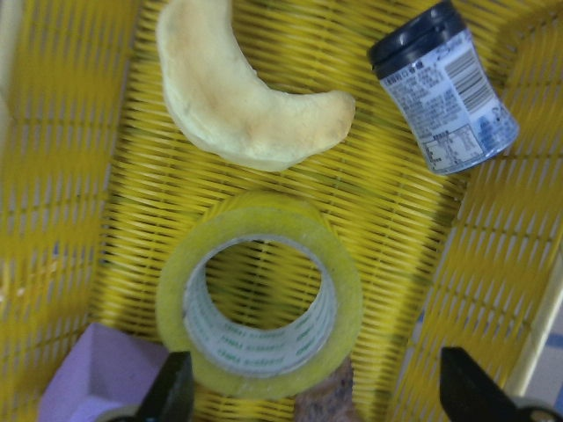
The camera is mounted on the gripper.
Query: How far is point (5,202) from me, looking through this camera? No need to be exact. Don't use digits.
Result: One hundred ninety-nine millimetres
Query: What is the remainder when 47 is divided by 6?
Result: The remainder when 47 is divided by 6 is 5.
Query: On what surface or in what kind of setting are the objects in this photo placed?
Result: The objects are inside a yellow plastic basket with a woven-style pattern.
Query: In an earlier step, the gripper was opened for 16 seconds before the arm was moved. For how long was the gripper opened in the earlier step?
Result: For 16 seconds
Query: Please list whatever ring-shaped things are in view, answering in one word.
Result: Tape
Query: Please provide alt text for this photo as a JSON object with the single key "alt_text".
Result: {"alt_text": "A roll of tape, a pale crescent-shaped item, a small dark-lidded container and a purple object seen from above in a yellow basket."}
